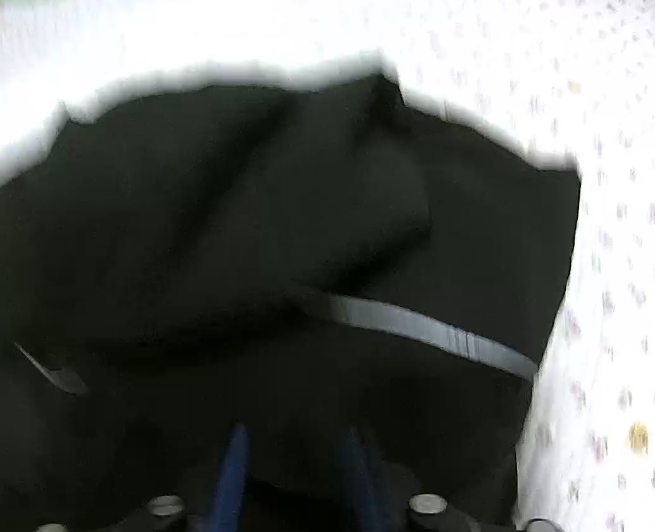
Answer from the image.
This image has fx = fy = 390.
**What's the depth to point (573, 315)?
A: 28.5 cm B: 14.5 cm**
A

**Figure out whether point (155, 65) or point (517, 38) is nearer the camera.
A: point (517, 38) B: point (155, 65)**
A

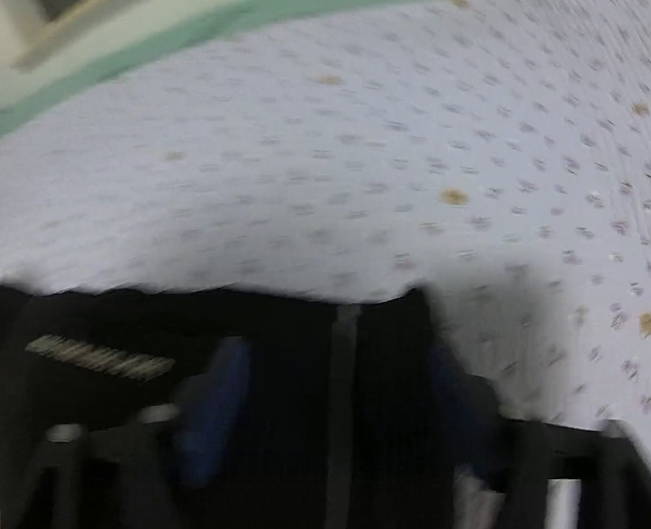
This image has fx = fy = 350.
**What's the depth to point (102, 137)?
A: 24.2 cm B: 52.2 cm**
B

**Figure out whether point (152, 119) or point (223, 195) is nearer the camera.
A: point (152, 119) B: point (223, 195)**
B

